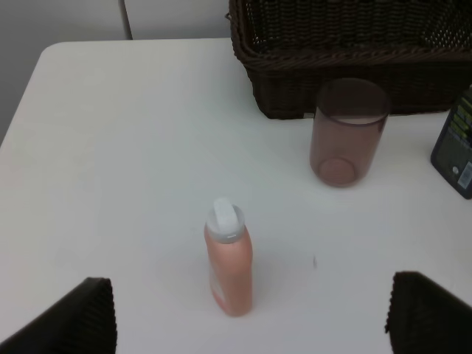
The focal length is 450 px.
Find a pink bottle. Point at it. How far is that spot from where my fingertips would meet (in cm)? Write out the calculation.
Where the fingertips would meet: at (252, 288), depth ≈ 12.4 cm
Pink bottle: at (229, 266), depth ≈ 32.1 cm
Ahead = object depth - fingertip depth = 32.1 - 12.4 = 19.7 cm
Right of the fingertips ≈ -1.1 cm
Down from the fingertips ≈ 3.2 cm
Distance = √(ahead² + right² + down²) = √(19.7² + (-1.1)² + 3.2²) = 20.0 cm
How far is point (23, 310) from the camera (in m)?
0.39
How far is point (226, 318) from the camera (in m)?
0.38
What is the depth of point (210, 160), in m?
0.50
